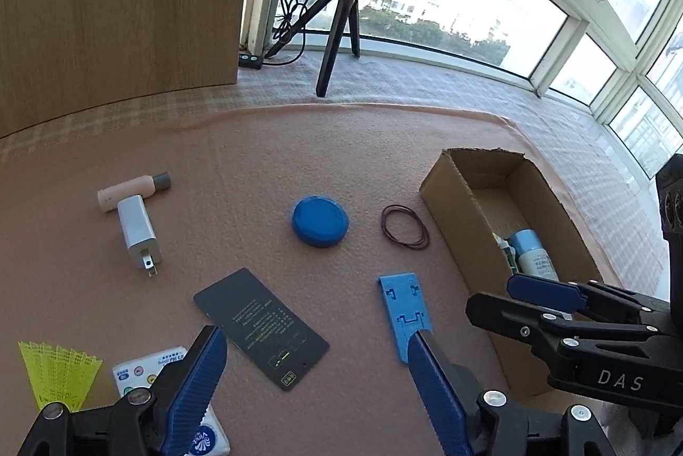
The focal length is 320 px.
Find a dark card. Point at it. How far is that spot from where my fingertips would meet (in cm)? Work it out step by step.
Where the fingertips would meet: pixel (317, 329), depth ≈ 13.1 cm
Dark card: pixel (261, 326), depth ≈ 23.1 cm
Ahead = object depth - fingertip depth = 23.1 - 13.1 = 10.0 cm
Right of the fingertips ≈ -4.2 cm
Down from the fingertips ≈ 2.5 cm
Total distance = √(ahead² + right² + down²) = √(10.0² + (-4.2)² + 2.5²) = 11.1 cm
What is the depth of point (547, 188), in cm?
33.4
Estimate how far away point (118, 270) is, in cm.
22.4
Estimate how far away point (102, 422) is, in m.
0.061
